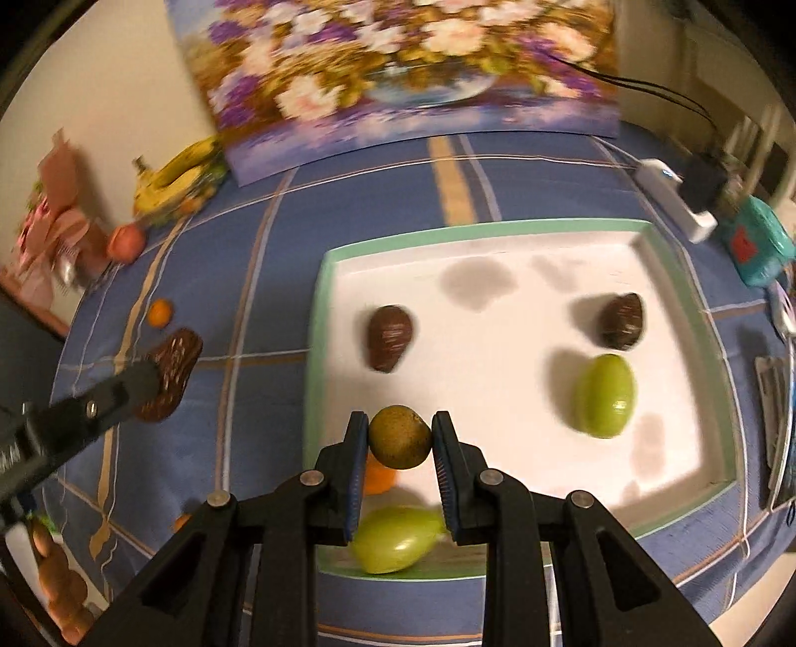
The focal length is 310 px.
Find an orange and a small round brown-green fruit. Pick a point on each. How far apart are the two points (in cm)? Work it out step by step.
Orange: pixel (161, 311), depth ~ 27.5 cm
Small round brown-green fruit: pixel (399, 436), depth ~ 10.8 cm
Offset across the image ~ 28.1 cm
Depth offset = 27.5 - 10.8 = 16.7 cm
Straight-line distance = sqrt(offset across the image**2 + depth offset**2) = sqrt(28.1**2 + 16.7**2) = 32.7 cm
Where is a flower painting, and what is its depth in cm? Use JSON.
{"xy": [305, 104], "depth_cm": 29.8}
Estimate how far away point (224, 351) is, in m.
0.251
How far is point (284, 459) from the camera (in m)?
0.198
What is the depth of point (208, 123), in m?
0.347
